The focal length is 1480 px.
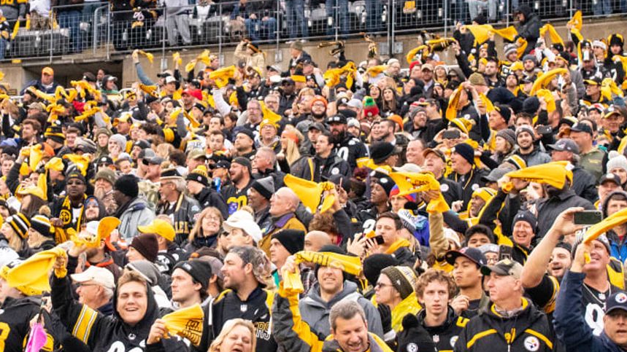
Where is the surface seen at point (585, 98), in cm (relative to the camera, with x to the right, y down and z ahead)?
(278, -79, 1514)

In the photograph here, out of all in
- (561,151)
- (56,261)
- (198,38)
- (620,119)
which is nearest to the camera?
(56,261)

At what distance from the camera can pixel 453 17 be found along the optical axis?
71.9 ft

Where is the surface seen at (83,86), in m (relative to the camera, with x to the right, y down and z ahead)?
(-3.08, -1.20, 19.72)

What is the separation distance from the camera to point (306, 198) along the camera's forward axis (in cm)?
1046

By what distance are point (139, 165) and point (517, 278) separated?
6278 millimetres

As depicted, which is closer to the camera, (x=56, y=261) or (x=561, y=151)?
(x=56, y=261)

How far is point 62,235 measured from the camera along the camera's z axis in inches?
440

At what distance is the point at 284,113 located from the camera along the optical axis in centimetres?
1640

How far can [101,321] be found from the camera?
7549mm

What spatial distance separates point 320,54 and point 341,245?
13.9 metres

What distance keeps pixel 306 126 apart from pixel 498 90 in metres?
1.87

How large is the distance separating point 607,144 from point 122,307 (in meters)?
6.15

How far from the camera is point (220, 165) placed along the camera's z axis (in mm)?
12589

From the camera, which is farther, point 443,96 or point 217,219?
point 443,96

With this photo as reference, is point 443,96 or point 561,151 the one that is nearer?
point 561,151

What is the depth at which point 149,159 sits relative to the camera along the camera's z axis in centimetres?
1280

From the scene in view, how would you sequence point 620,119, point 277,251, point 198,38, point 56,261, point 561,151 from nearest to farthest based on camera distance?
point 56,261, point 277,251, point 561,151, point 620,119, point 198,38

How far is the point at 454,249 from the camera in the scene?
27.6 feet

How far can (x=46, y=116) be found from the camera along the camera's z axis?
1747 cm

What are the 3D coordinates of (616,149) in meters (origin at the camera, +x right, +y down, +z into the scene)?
(2.57, -0.23, 12.56)

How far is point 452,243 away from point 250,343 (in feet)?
6.76

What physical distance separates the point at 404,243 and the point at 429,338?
1689mm
